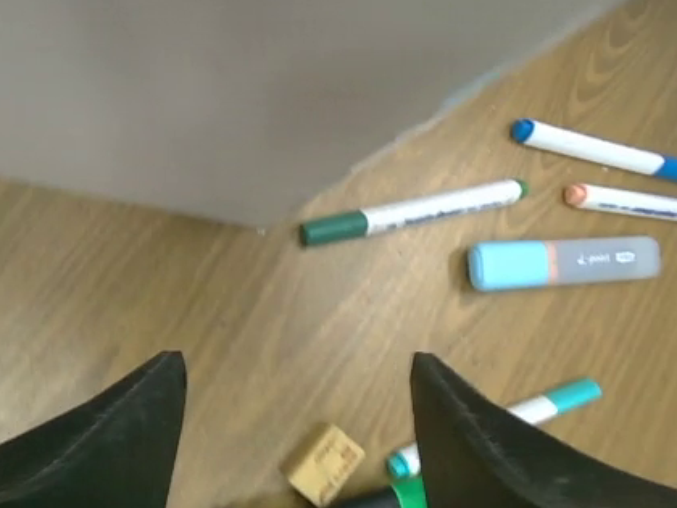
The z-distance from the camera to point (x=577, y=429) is 339 mm.
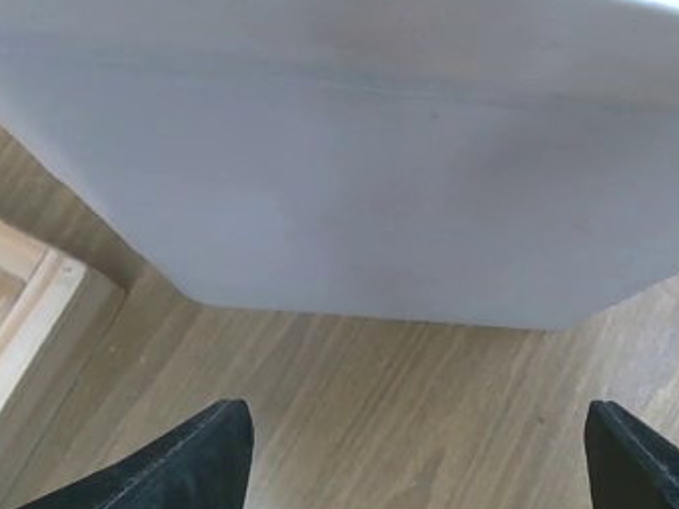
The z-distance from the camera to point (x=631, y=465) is 108 mm.
